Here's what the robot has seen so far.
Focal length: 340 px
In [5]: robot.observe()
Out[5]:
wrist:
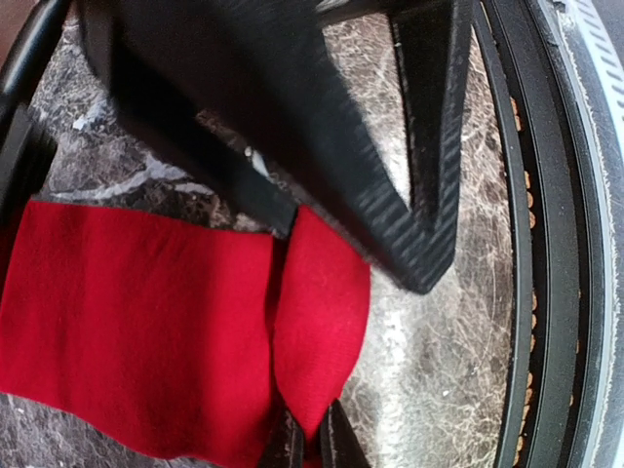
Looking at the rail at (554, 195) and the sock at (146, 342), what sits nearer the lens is the sock.
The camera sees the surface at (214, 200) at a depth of 0.11 m.
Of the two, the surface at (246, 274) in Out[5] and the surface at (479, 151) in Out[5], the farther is the surface at (479, 151) in Out[5].
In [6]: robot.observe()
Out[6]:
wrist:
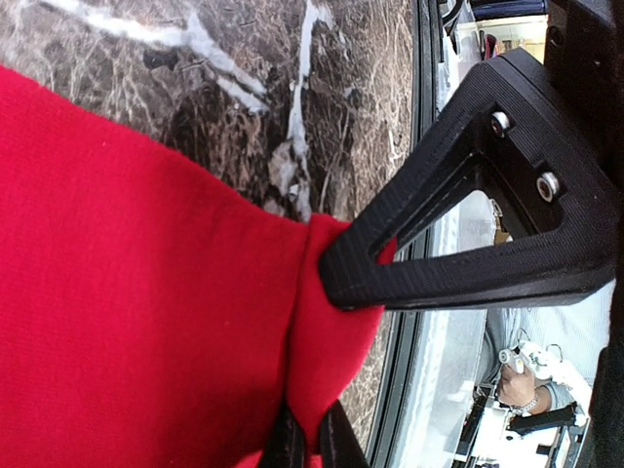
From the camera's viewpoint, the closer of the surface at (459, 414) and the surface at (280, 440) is the surface at (280, 440).
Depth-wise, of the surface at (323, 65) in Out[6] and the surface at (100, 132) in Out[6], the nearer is the surface at (100, 132) in Out[6].
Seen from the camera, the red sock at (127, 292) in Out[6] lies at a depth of 0.05 m.
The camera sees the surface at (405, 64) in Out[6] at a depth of 0.17 m.
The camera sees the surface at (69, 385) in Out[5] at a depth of 0.09 m.
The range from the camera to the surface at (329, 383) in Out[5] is 0.08 m.
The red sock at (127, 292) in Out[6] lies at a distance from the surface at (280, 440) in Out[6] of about 0.05 m.
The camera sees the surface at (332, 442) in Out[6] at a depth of 0.06 m.
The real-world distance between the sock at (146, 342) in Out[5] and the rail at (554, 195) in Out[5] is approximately 0.17 m.
